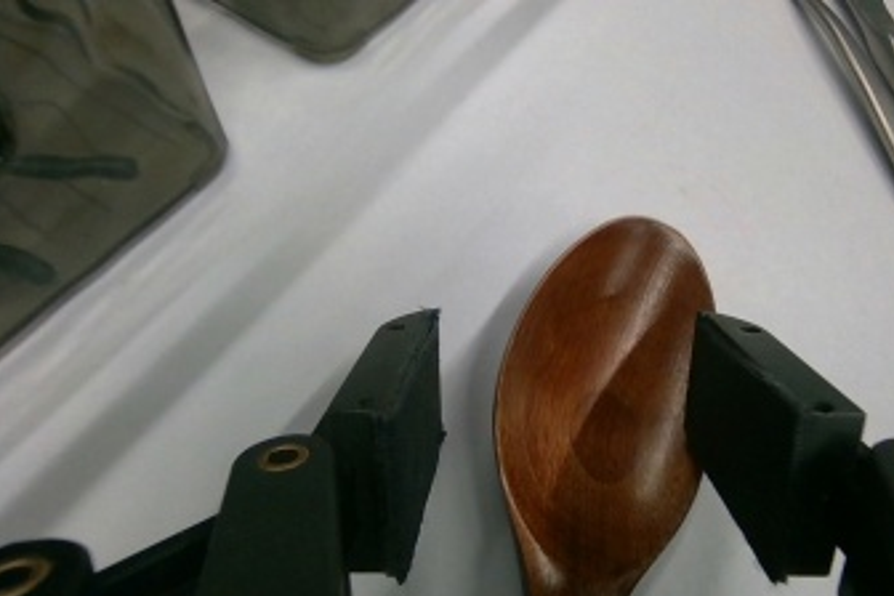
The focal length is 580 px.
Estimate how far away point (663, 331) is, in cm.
9.7
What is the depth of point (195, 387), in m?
0.108
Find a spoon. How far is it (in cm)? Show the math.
Location: (599, 472)
Edges: (497, 422), (683, 434)
Apparent span = √((683 - 497)² + (434 - 422)²) = 186 px
Physical span ≈ 3.0 cm
Distance = focal length × physical span / apparent span = 580 × 3.0 / 186 = 9.4 cm
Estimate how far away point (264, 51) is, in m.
0.147
